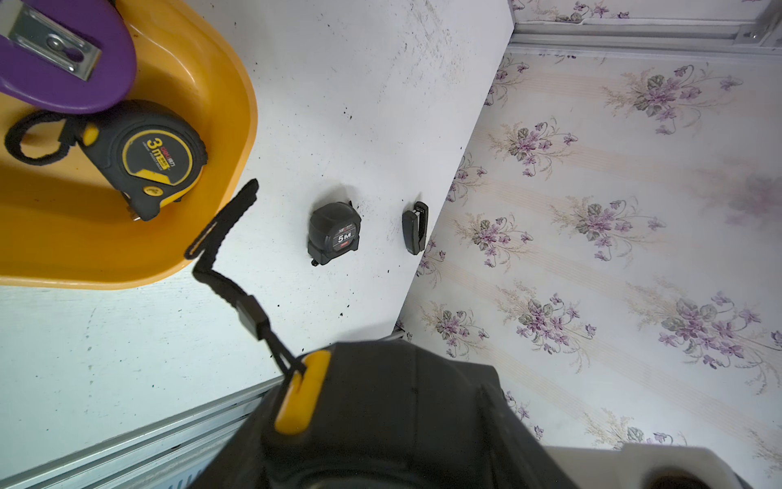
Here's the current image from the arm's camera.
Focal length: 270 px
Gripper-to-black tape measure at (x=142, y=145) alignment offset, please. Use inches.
6.3 left / 2.4 up
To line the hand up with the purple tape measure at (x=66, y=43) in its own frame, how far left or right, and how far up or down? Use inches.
6.7 left / 4.3 up
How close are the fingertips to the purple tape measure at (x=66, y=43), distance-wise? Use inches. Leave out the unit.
9.1
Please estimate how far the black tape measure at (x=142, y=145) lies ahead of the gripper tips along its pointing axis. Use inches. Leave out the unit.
4.9
